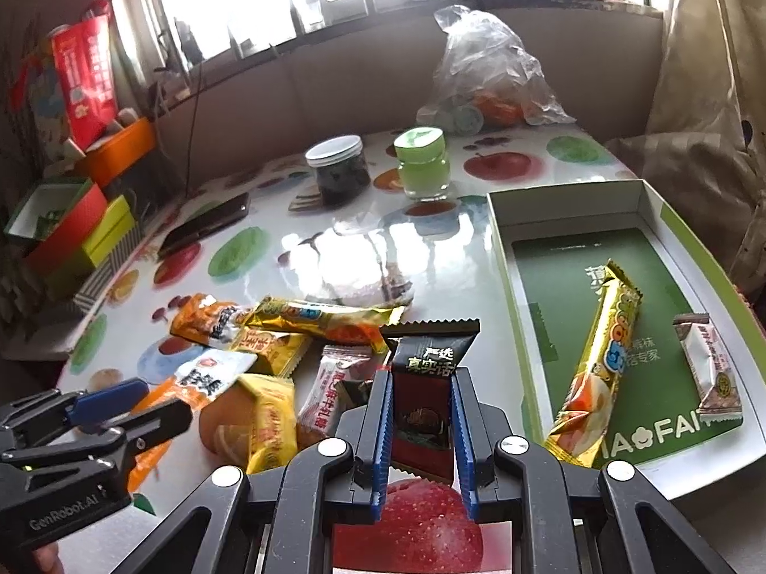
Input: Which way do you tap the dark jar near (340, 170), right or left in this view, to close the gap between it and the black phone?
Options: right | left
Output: left
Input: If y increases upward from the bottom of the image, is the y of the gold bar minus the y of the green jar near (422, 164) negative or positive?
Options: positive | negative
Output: negative
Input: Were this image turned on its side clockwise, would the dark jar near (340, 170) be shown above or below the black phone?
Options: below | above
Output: below
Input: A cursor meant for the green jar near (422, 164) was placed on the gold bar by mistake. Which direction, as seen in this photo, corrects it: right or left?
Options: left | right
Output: left
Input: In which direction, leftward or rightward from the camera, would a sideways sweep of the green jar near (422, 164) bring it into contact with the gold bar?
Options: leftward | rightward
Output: rightward
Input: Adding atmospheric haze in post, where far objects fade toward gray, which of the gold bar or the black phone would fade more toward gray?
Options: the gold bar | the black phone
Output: the black phone
